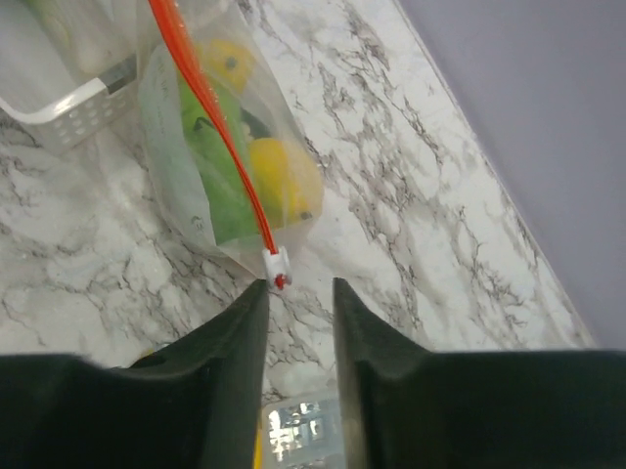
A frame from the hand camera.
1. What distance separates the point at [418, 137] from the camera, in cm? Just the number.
50.1
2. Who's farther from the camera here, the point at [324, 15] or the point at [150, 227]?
point at [324, 15]
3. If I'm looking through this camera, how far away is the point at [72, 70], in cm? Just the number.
36.2
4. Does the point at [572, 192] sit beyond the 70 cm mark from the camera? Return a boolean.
false
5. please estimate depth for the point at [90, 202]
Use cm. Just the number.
34.8
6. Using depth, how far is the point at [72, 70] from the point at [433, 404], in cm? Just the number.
44.4
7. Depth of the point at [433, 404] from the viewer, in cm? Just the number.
3.2
